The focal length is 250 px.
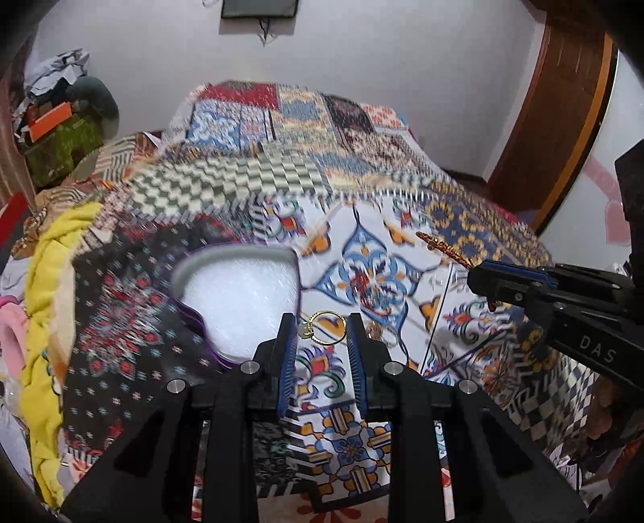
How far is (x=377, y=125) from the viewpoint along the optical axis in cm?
68.6

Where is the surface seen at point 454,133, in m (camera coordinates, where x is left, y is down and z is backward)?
(-1.046, -1.004, -1.584)

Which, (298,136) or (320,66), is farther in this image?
(320,66)

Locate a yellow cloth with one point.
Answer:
[48, 281]

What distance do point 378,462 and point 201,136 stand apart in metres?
0.594

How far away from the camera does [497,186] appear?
174.7 cm

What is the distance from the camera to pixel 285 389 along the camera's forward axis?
3.01 inches

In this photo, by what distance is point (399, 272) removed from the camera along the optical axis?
0.242m

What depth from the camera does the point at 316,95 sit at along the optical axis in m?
0.675

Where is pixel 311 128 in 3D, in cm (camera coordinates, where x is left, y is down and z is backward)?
(3.0, -34.6, -58.9)

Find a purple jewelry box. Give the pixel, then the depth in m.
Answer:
(225, 255), 0.178 m

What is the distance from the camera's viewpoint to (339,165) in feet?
1.141

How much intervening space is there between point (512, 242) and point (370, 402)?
29.9 centimetres

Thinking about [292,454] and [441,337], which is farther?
[441,337]

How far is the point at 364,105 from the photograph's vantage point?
29.16 inches

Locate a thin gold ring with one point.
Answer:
[324,328]

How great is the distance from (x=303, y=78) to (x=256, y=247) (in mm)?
1430

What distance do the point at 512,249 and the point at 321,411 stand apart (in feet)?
0.888

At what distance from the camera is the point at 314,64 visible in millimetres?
1102

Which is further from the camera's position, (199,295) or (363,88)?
(363,88)
